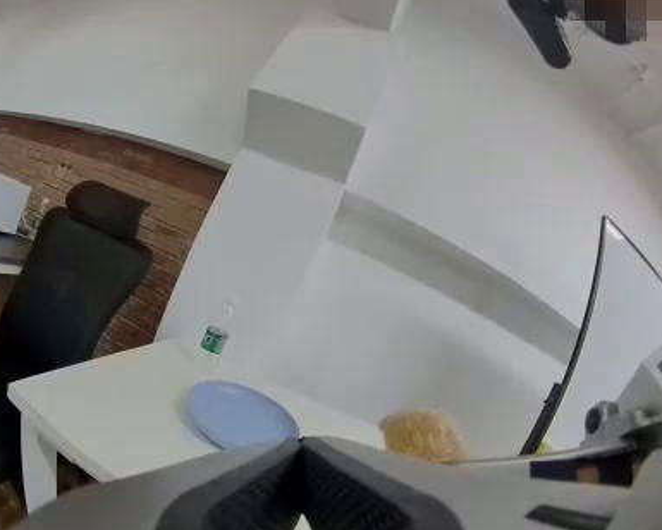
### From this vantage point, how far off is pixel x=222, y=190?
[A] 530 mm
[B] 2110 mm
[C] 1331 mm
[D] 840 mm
[D] 840 mm

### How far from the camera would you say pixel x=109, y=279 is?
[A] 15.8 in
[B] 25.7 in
[B] 25.7 in

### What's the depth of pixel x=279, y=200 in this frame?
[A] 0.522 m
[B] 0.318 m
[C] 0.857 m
[C] 0.857 m

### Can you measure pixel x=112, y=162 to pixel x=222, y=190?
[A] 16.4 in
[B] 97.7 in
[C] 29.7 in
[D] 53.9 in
[C] 29.7 in

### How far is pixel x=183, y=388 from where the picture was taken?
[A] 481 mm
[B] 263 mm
[A] 481 mm

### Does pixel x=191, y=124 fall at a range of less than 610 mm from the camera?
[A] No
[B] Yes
[A] No

